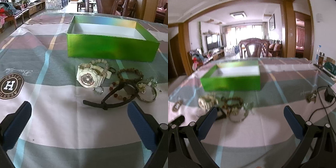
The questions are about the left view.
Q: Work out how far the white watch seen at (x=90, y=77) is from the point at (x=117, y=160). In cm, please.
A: roughly 16.5 centimeters
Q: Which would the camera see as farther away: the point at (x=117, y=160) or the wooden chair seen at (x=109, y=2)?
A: the wooden chair seen at (x=109, y=2)
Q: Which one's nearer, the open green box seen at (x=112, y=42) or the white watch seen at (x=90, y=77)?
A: the white watch
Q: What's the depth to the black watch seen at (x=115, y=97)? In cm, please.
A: roughly 23.9 centimeters
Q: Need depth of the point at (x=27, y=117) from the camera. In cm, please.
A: roughly 9.7 centimeters
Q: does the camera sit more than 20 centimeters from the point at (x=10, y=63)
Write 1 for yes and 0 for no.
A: 1
